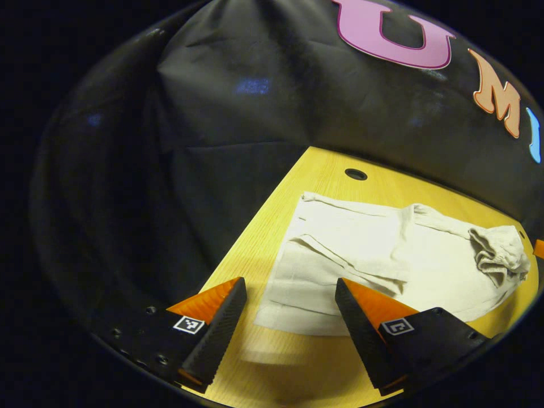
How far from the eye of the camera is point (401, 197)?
0.321 metres

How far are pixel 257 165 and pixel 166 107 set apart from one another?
1.045 feet

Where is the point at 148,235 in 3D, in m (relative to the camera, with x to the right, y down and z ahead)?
(-0.364, 0.099, 0.434)

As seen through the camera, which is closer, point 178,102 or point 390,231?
point 390,231

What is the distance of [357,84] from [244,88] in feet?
0.881

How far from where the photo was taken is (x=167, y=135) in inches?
14.95

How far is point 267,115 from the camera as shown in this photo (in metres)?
0.413

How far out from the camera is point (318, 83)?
34.0cm

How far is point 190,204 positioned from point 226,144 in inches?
9.74

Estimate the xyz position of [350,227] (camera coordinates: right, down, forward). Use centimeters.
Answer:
(10.9, 3.7, 23.4)

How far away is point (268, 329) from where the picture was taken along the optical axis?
12.4cm

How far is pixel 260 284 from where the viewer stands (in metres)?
0.167

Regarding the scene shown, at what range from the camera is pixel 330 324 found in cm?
12.4

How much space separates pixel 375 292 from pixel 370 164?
0.445m

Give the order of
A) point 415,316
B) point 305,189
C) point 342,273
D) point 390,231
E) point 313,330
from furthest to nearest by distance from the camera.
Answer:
point 305,189 → point 390,231 → point 342,273 → point 313,330 → point 415,316

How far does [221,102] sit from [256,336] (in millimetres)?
491

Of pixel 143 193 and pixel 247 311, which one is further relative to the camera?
pixel 143 193

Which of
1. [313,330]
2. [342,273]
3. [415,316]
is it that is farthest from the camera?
[342,273]

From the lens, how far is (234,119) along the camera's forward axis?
404 millimetres

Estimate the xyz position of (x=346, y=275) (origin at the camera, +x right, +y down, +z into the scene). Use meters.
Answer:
(0.075, 0.084, 0.162)

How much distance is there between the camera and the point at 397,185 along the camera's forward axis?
364 mm

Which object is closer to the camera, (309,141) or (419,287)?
(419,287)

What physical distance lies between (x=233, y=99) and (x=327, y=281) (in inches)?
17.93
